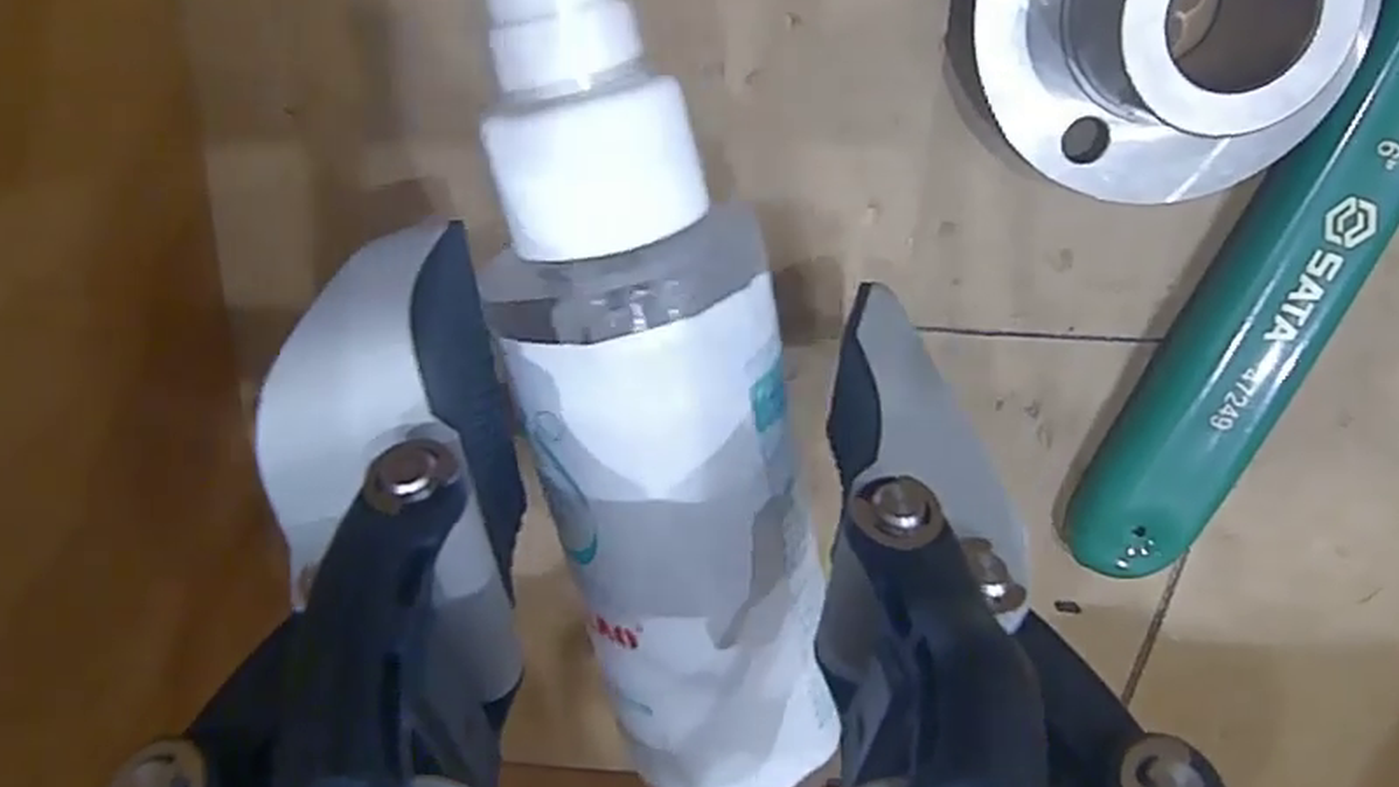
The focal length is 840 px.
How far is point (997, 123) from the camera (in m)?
0.12
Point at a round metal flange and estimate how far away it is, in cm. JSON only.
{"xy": [1123, 77], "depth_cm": 10.5}
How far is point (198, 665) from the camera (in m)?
0.15
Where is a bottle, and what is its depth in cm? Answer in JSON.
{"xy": [633, 315], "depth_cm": 9.7}
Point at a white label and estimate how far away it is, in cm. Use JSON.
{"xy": [656, 436], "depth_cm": 10.4}
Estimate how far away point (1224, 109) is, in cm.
10.5
